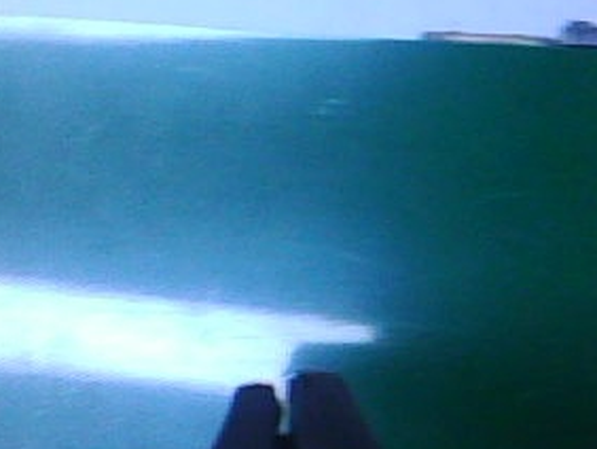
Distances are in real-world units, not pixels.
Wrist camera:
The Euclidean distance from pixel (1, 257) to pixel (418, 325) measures 101 mm.
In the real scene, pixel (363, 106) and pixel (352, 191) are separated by 21 mm, point to point.
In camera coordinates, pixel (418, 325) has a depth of 242 mm.
